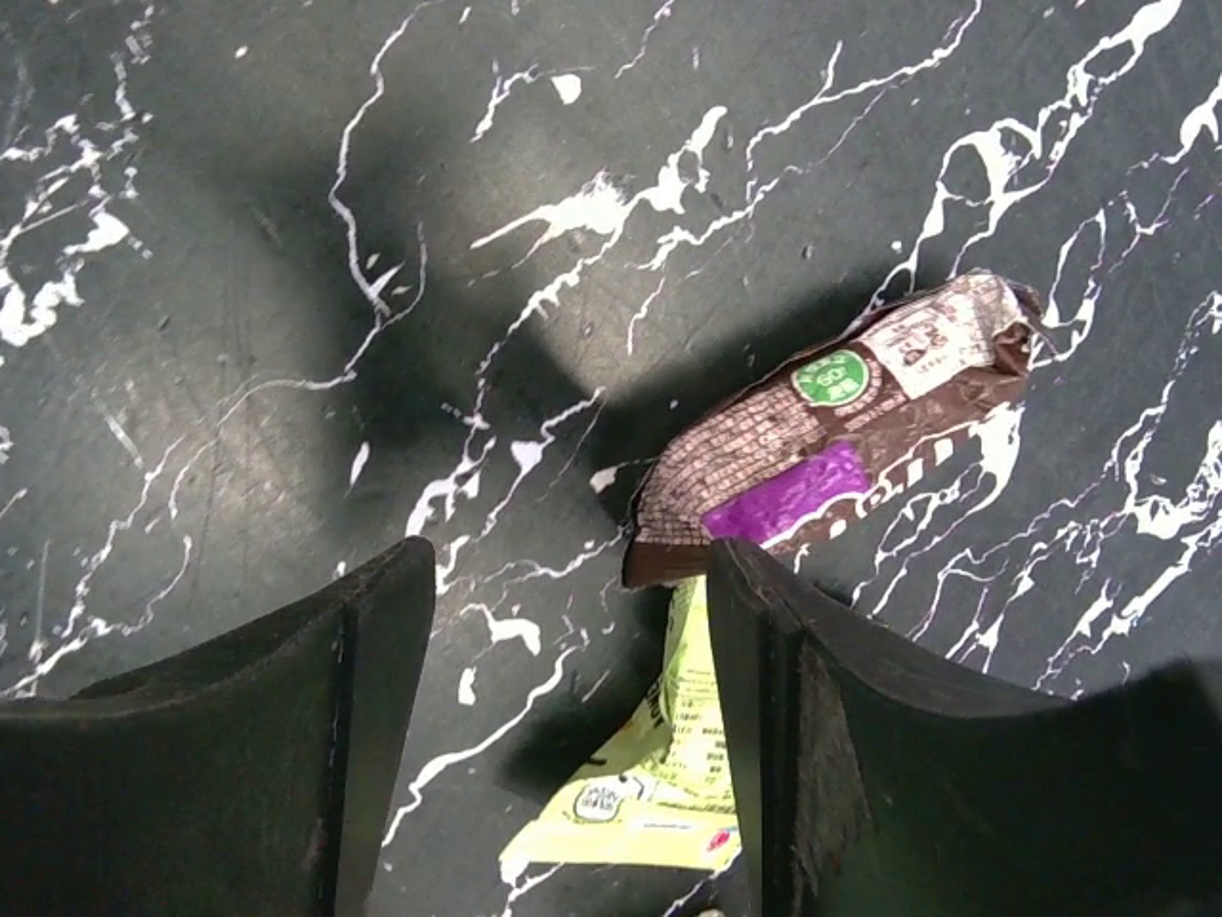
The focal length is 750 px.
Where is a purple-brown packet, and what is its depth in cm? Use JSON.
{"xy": [867, 409], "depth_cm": 16.5}
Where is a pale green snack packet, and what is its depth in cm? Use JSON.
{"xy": [652, 801], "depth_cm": 21.3}
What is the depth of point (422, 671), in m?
0.20
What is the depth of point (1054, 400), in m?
0.22
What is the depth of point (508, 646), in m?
0.20
